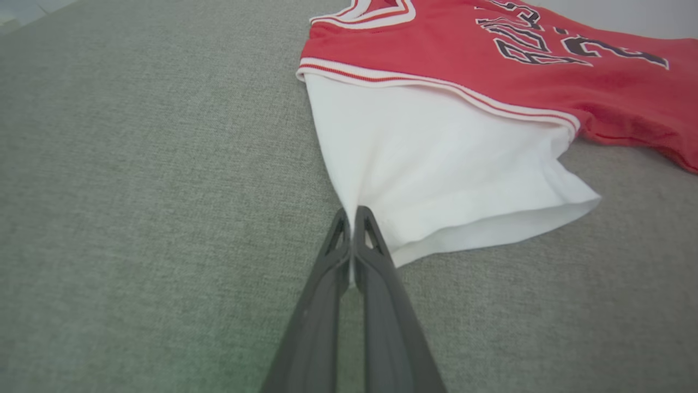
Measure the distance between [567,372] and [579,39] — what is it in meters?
0.287

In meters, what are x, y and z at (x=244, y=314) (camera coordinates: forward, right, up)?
(0.094, -0.037, -0.038)

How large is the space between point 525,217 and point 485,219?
0.073 ft

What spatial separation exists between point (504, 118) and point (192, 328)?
0.188m

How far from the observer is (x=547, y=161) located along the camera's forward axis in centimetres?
14.1

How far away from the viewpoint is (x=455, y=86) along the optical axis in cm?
16.5

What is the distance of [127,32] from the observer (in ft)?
0.567

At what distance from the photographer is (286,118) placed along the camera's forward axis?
0.138m

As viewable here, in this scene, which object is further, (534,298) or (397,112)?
(397,112)

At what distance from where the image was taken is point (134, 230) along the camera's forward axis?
103 mm

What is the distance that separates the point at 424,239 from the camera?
116mm

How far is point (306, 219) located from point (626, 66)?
278mm

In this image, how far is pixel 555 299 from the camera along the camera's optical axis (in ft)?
0.352

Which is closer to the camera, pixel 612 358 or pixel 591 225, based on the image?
pixel 612 358

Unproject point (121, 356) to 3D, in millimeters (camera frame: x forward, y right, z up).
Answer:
(83, -75, -49)

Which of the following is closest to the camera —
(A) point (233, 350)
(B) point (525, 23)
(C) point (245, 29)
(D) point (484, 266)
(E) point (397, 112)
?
(A) point (233, 350)

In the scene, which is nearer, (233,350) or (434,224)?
(233,350)

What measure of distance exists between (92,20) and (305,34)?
0.532ft

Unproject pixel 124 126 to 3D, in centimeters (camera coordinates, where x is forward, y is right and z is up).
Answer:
(12.6, -11.1, 4.1)

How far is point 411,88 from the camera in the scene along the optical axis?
16.4 centimetres

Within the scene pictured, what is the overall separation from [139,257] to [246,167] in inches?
2.18

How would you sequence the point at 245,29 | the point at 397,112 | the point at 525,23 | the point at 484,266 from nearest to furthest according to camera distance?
the point at 484,266, the point at 397,112, the point at 245,29, the point at 525,23

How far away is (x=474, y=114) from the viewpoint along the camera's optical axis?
0.155 metres
